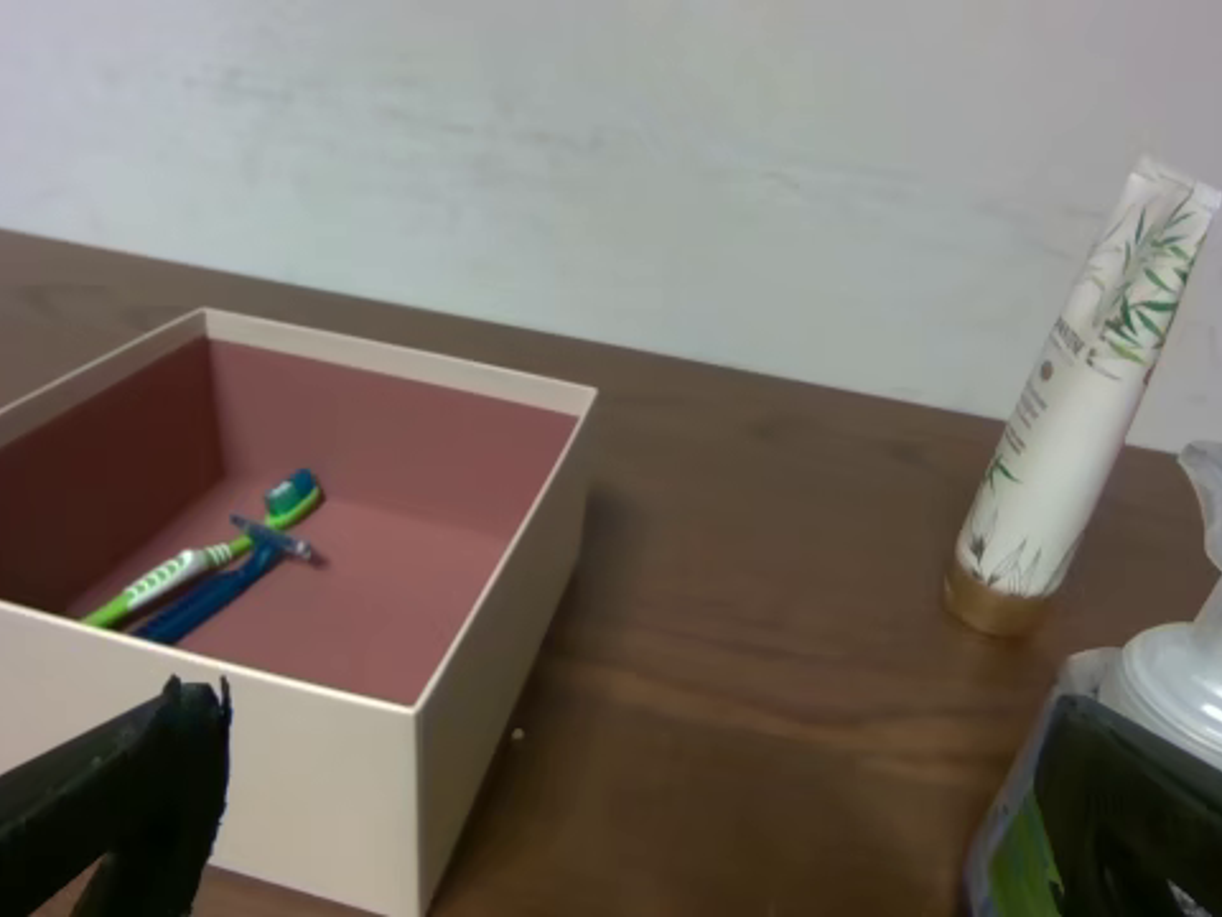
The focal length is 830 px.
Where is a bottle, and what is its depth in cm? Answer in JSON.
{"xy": [1039, 485], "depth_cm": 33.9}
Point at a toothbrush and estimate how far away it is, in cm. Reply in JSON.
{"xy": [294, 497], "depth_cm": 38.8}
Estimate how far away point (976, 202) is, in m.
0.520
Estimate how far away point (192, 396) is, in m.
0.366
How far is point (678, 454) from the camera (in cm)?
49.4
